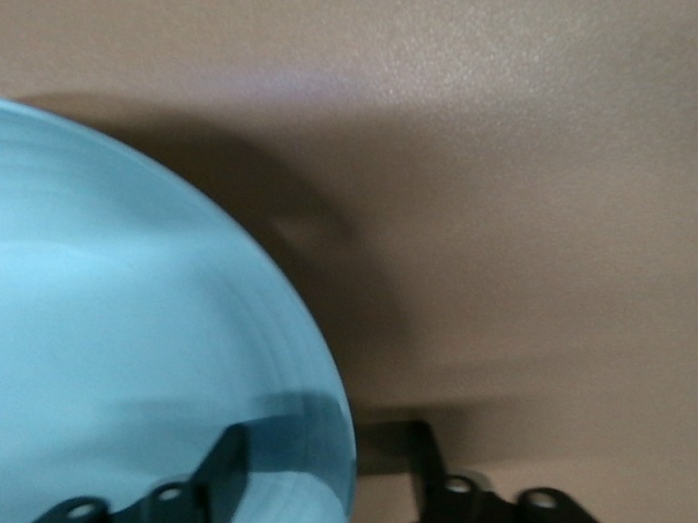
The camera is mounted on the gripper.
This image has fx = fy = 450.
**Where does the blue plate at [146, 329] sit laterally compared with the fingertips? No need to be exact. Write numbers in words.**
five centimetres left

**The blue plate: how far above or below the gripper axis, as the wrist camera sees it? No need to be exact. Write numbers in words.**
five centimetres up

